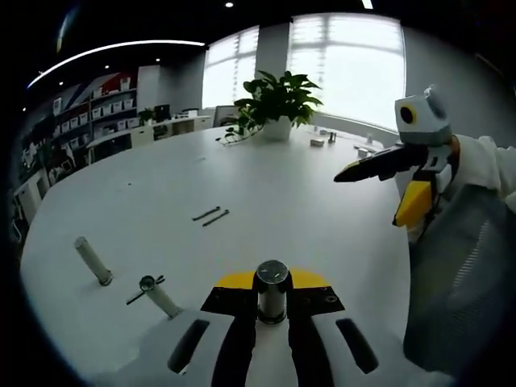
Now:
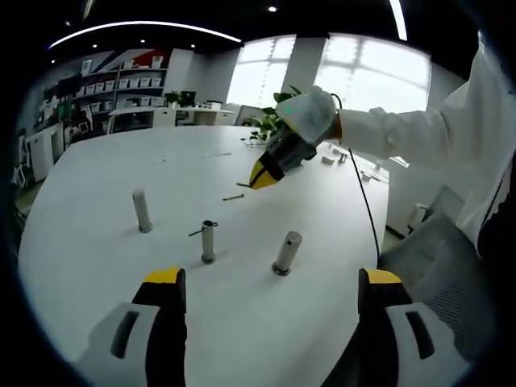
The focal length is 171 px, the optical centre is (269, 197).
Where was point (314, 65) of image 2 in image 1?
[283, 52]
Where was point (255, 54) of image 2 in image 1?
[222, 54]
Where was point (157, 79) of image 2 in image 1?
[129, 100]
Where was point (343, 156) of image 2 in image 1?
[332, 134]
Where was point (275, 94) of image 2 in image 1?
[245, 84]
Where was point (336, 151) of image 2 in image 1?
[323, 132]
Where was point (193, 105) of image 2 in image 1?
[169, 117]
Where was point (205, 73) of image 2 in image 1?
[175, 84]
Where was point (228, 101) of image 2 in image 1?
[204, 106]
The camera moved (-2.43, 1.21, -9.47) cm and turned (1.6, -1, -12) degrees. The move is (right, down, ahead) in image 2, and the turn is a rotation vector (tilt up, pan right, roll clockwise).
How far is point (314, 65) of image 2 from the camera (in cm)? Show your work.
Match in image 1: (283, 52)
Lens distortion: too large to triangulate
Depth by eye ≈ 211.1 cm
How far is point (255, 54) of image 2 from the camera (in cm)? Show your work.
Match in image 1: (222, 54)
Lens distortion: too large to triangulate
Depth by eye ≈ 288.4 cm
